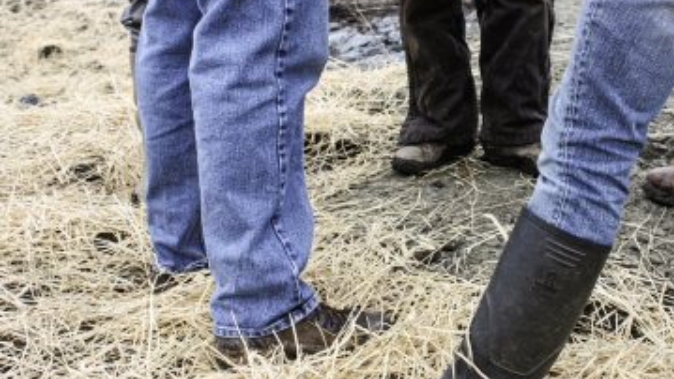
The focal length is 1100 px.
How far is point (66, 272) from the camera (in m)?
2.079
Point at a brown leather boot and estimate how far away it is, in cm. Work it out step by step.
Position in the image: (305, 334)
Edges: (218, 353), (387, 318)
Apparent size = sqrt((387 - 218)^2 + (353 - 318)^2) = 173 px
Physical size: about 27.7 cm
Distance from the camera = focal length * physical size / apparent size = 1100 * 27.7 / 173 = 176.1 cm
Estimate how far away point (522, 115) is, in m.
2.458
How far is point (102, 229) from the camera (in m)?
2.282
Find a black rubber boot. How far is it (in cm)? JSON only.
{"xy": [494, 346], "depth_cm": 147.4}
